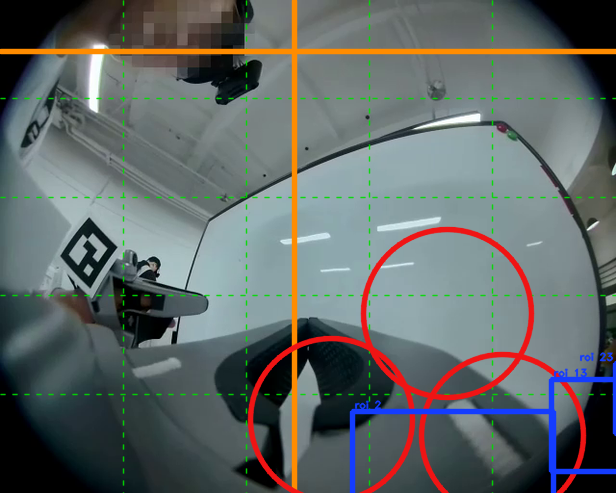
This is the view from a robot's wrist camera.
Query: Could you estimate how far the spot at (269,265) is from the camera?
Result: 11.9 inches
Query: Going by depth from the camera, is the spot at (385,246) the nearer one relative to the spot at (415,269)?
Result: no
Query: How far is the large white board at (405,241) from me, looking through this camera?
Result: 7.3 inches
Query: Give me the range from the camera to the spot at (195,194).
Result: 90.6 inches
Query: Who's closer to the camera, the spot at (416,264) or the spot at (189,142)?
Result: the spot at (416,264)
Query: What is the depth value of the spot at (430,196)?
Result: 7.3 inches
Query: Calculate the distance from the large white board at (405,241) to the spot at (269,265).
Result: 10.1 inches
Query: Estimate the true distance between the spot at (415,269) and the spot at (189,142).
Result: 135.4 inches
